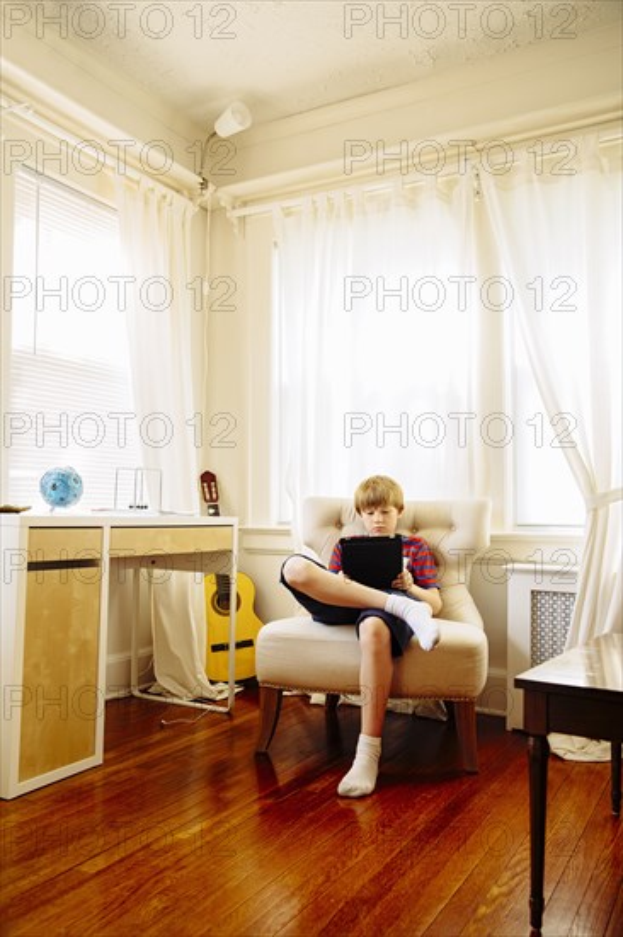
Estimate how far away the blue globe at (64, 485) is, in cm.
256.8
